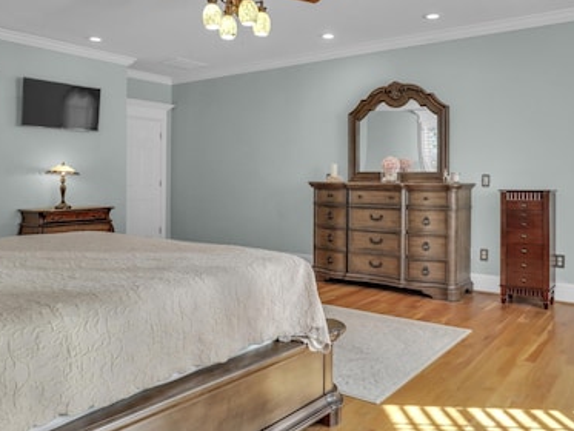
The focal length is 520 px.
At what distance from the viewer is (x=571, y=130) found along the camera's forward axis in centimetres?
441

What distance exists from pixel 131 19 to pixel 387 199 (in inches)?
114

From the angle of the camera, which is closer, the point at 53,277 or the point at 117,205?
the point at 53,277

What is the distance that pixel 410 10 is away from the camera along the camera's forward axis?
439 cm

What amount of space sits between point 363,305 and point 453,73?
2.45 metres

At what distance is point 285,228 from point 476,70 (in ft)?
9.46

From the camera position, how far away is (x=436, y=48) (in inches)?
201

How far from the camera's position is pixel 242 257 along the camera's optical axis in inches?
88.6

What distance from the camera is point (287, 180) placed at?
6.41m

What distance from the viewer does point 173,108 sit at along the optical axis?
7.56 m

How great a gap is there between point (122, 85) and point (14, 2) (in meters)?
2.01

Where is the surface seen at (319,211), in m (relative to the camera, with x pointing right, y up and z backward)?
(0.35, 0.04, -5.51)

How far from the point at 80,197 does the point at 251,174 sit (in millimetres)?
2017

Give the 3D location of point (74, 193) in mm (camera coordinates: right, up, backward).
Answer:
(-2367, 258, -6040)

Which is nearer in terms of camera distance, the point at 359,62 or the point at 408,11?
the point at 408,11

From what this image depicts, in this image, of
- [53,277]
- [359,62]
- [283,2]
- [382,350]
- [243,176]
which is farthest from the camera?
[243,176]

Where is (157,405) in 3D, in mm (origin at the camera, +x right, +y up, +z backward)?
(-391, -579, -1658)

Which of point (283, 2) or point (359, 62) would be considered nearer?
point (283, 2)

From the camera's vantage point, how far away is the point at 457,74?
197 inches

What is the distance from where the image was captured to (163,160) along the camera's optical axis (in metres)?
7.56

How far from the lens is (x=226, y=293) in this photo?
196 centimetres

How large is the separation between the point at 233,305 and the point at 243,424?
43 centimetres

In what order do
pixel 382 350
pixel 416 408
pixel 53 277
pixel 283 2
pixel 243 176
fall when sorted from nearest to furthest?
1. pixel 53 277
2. pixel 416 408
3. pixel 382 350
4. pixel 283 2
5. pixel 243 176
